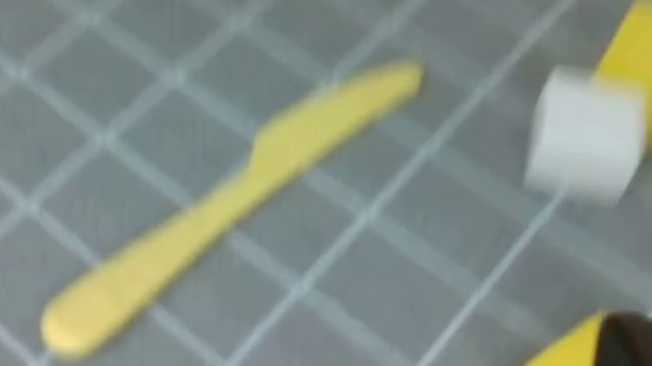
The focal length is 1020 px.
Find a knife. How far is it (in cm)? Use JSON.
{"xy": [231, 203], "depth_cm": 37.0}
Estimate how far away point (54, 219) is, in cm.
37.1
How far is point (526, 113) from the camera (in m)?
0.401
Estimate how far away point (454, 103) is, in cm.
40.3
